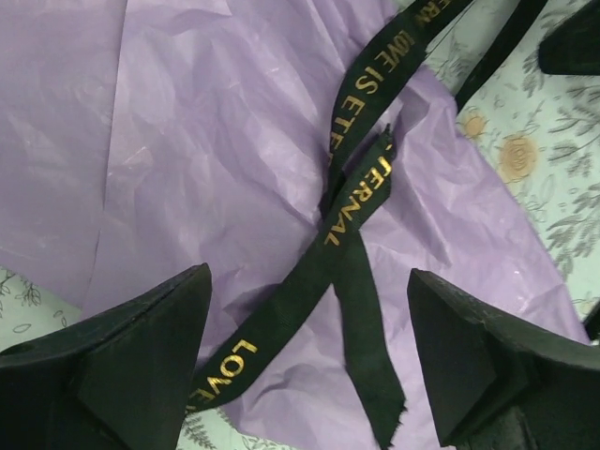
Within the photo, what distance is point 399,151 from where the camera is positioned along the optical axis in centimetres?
18.9

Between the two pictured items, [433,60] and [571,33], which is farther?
[433,60]

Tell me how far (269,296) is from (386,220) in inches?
2.74

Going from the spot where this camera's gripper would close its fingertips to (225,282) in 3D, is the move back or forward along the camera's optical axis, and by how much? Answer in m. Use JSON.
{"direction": "forward", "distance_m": 0.040}

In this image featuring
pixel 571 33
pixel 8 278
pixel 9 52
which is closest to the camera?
pixel 571 33

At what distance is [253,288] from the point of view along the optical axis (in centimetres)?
18.9

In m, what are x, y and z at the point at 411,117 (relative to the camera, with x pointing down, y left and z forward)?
(-0.050, -0.052, 0.186)

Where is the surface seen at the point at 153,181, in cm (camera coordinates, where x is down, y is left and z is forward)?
(-2.0, 6.7, 18.6)

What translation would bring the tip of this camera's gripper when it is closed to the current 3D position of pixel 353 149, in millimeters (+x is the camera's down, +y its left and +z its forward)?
(-55, -21, 35)

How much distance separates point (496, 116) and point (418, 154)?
0.346 ft

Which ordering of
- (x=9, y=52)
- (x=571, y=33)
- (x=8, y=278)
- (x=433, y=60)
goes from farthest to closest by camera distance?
1. (x=433, y=60)
2. (x=8, y=278)
3. (x=9, y=52)
4. (x=571, y=33)

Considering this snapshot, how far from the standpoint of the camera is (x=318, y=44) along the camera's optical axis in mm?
184

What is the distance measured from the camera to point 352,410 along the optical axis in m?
0.196

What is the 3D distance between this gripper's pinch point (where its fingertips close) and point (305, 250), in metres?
0.043

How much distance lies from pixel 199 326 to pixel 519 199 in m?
0.225

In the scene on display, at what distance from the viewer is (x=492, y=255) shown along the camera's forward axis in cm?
21.0

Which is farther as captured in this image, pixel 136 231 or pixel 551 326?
pixel 551 326

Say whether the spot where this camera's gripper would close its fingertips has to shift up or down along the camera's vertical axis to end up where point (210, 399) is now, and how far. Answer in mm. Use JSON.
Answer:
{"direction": "down", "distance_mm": 56}

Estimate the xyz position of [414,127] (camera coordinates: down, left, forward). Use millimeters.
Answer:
(-46, -54, 186)

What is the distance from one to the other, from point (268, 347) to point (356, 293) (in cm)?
5.0

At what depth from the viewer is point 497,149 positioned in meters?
0.258

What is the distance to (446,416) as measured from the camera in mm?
105

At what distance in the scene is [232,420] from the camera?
0.604 ft

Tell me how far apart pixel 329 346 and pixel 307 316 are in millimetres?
21

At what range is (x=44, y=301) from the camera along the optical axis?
212mm

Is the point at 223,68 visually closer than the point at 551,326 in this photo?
Yes

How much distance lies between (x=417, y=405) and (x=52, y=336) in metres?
0.178
